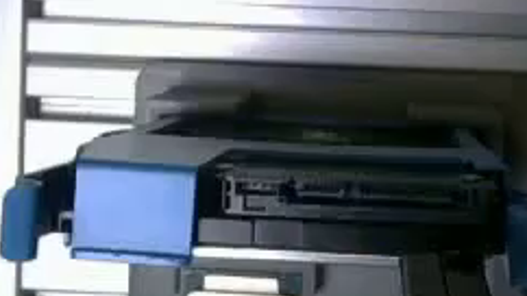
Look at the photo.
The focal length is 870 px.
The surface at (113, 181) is 6.3 inches above the table.
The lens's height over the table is 13.5 inches.
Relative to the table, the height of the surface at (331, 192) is 6.0 inches.
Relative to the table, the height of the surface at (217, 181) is 6.1 inches.
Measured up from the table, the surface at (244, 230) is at 6.1 inches.
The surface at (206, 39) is 0.0 inches above the table.
